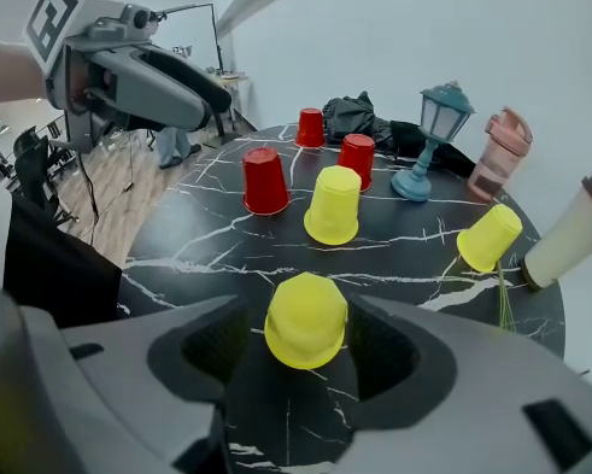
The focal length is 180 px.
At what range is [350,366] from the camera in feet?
0.498

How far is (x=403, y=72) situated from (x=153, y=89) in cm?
70.5

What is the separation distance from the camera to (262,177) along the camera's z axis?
0.221m

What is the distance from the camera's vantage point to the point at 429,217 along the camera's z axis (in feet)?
0.834

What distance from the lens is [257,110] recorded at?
1.698 m

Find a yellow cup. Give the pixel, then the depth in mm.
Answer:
[305, 320], 114 mm

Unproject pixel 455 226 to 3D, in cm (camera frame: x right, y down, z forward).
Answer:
(26.0, -0.9, 24.2)

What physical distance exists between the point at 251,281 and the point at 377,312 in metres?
0.147

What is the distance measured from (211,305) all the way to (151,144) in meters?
3.144

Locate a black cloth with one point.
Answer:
[357,113]

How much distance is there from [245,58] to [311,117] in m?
2.096

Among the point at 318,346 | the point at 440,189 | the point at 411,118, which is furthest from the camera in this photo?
the point at 411,118

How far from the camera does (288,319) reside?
115 mm

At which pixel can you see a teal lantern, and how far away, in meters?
(438,138), 0.192 meters

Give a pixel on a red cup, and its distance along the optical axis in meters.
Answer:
(263, 182), 0.226 meters

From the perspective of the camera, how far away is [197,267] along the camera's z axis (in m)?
0.210

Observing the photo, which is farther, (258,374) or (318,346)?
(258,374)

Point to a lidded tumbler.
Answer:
[572,230]

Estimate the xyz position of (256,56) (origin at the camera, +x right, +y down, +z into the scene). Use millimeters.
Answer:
(-380, -1670, 1170)

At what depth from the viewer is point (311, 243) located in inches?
9.11

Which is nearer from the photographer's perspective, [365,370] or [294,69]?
[365,370]

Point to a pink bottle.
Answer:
(504,150)

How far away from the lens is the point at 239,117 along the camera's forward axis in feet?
7.947
